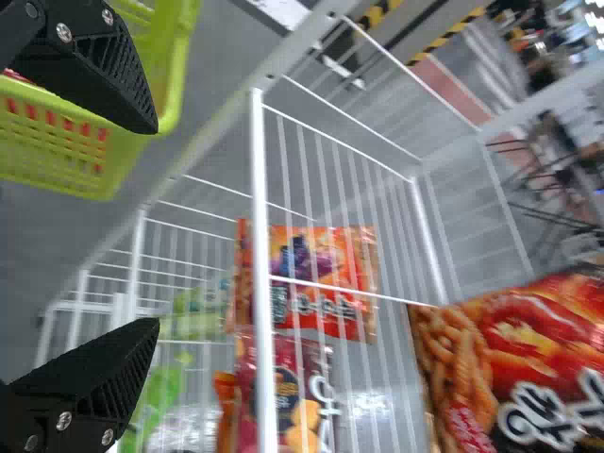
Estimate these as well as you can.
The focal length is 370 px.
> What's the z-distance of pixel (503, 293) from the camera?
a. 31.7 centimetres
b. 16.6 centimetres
a. 31.7 centimetres
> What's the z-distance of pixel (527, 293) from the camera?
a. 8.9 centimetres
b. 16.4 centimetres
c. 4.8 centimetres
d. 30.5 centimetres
d. 30.5 centimetres
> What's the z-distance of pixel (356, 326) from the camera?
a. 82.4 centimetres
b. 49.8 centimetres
b. 49.8 centimetres
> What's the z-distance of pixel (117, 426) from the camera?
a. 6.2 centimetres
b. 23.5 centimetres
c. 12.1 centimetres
c. 12.1 centimetres
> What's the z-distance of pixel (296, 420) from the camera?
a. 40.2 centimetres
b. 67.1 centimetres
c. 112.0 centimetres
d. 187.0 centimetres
a. 40.2 centimetres
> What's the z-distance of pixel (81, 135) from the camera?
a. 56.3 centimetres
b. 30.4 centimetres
b. 30.4 centimetres
